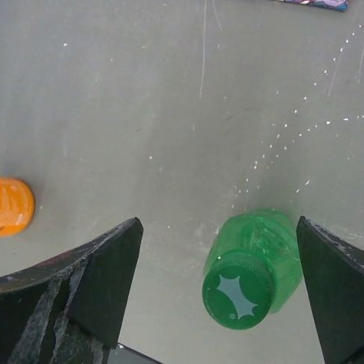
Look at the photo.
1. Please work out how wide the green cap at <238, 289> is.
about 2.8 cm
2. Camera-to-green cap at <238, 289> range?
about 11.7 cm
